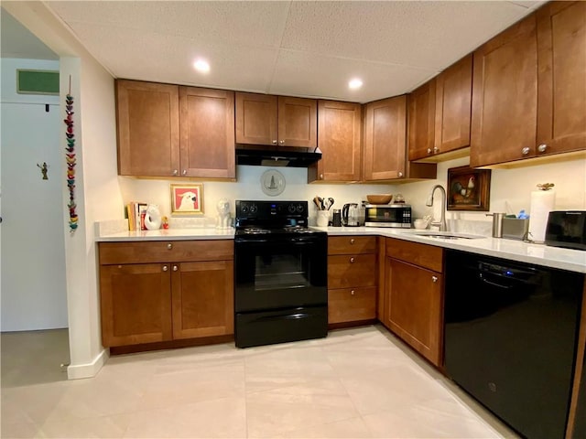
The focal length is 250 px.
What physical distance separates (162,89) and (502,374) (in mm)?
3027

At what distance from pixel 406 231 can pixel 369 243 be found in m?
0.34

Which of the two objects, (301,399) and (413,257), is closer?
(301,399)

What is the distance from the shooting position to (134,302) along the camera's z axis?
74.4 inches

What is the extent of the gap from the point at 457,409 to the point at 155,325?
206 cm

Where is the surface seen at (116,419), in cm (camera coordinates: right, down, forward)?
(-94, 107, 135)

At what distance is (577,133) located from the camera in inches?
48.6

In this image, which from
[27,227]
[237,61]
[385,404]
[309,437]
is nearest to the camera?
[309,437]

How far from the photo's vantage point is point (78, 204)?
166cm

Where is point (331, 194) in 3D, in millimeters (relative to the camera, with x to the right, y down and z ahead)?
(446, -288, 2896)

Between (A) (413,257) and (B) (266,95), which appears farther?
(B) (266,95)

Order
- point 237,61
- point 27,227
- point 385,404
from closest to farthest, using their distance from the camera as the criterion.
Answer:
1. point 385,404
2. point 237,61
3. point 27,227

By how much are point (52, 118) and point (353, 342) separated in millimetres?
3236

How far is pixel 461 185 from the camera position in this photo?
220 cm

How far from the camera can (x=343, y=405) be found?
1.45 m

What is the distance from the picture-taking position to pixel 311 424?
131cm

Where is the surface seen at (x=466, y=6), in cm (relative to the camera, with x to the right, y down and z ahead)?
(93, -114, 135)

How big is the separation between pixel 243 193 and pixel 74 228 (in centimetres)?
139

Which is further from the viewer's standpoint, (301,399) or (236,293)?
(236,293)

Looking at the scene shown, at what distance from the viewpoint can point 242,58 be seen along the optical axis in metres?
1.82

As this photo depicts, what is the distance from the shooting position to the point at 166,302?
76.4 inches

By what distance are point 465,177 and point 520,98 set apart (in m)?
0.78

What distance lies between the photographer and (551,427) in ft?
3.51
